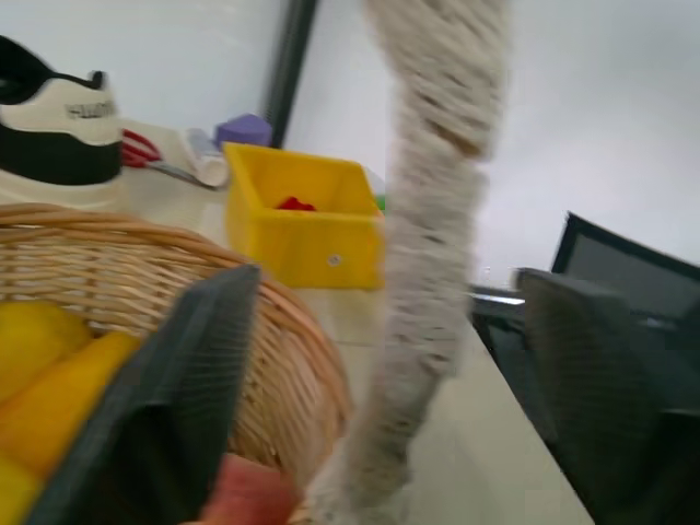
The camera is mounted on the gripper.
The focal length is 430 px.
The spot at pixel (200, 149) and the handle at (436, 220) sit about 0.50 m from each other.
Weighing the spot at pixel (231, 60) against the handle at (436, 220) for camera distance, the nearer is the handle at (436, 220).
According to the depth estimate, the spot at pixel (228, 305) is 0.08 m from the camera.
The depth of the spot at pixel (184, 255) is 0.23 m.
